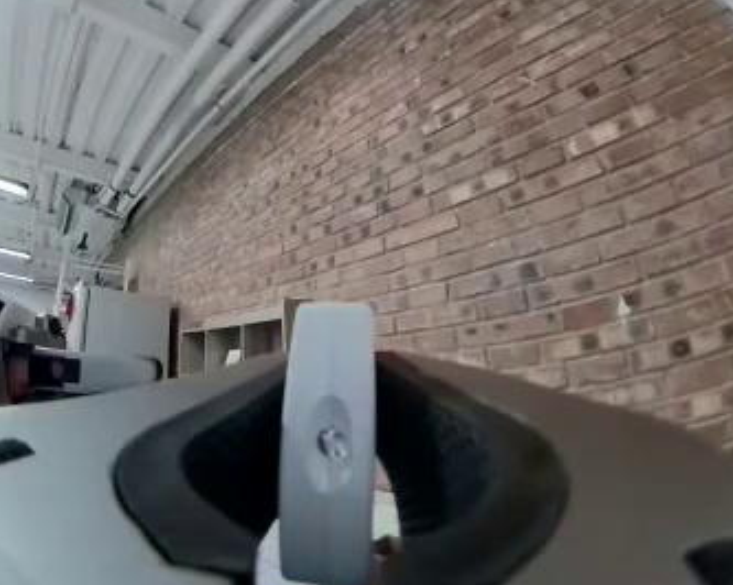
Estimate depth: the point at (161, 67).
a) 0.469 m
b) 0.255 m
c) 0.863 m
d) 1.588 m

d)

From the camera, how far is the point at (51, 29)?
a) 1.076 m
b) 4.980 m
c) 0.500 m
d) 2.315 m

a)

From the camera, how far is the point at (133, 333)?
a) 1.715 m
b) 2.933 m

a)

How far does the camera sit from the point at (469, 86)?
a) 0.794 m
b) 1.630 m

a)

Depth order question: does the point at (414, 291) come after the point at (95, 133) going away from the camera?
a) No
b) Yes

a)

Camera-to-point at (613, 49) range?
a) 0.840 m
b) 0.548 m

b)

